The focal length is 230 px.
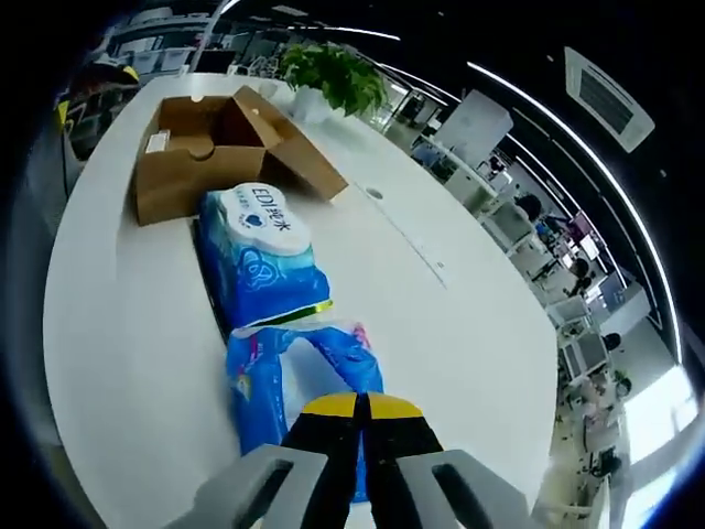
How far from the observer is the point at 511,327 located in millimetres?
460

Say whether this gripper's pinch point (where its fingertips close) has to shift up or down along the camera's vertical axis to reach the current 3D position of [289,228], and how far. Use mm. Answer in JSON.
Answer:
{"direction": "up", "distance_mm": 102}

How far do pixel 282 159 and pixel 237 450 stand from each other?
294 millimetres

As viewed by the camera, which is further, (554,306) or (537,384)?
(554,306)

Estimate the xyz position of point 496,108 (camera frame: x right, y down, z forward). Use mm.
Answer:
(3085, -4074, 3589)

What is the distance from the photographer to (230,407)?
139mm

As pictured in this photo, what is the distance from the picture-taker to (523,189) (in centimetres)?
470.9

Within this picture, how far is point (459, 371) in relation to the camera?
286mm

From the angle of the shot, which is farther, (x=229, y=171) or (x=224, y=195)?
(x=229, y=171)

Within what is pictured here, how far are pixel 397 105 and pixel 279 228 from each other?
692.4cm

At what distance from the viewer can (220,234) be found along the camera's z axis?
0.17 meters

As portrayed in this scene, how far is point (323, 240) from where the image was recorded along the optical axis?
0.31 meters

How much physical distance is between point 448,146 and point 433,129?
0.83 metres

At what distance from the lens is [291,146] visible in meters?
0.22

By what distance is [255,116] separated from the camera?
1.060ft

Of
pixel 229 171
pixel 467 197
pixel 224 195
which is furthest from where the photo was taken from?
pixel 467 197

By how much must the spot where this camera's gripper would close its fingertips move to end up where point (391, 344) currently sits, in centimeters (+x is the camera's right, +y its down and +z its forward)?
(2.1, 1.4, 13.2)

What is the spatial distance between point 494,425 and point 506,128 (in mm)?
6308

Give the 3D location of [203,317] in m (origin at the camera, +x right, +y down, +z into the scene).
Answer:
(-0.140, 0.030, 0.168)

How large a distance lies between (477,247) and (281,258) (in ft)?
2.09

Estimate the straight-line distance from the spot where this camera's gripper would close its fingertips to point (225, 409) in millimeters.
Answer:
123

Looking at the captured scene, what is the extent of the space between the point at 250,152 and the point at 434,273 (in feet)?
1.14

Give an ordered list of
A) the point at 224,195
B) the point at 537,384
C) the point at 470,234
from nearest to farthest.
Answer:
the point at 224,195 < the point at 537,384 < the point at 470,234

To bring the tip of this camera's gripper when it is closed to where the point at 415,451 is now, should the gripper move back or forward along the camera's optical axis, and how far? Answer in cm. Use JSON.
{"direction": "back", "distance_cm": 6.9}

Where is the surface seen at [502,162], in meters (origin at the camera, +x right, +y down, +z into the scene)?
(3.735, -3.249, 4.803)

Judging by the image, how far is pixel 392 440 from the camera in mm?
65
